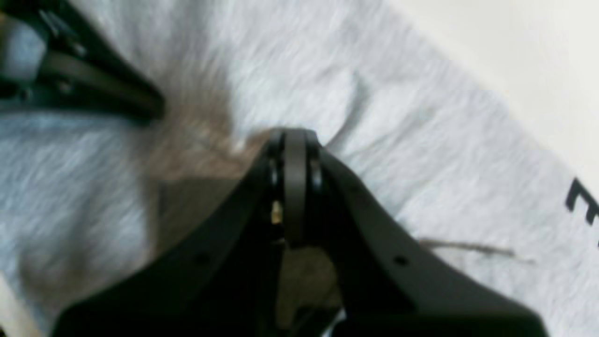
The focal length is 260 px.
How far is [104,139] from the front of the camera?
0.13 meters

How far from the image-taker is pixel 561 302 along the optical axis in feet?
0.39

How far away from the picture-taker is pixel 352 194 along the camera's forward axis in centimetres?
8.0

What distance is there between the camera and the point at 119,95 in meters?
0.12

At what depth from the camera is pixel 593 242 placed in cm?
12.0

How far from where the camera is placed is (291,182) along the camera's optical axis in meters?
0.09

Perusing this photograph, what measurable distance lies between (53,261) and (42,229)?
1.7 cm

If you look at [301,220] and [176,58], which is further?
[176,58]

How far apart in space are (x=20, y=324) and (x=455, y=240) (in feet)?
0.72

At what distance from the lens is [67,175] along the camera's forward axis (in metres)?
0.13

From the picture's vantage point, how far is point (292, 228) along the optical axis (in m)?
0.10

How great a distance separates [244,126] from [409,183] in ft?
0.28

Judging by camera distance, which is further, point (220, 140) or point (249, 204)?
point (220, 140)

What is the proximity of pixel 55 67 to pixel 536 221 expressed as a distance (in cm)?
23.3

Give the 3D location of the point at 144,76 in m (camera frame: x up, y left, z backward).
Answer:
(0.047, 0.079, -0.130)

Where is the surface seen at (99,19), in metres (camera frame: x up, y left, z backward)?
(0.076, 0.103, -0.130)
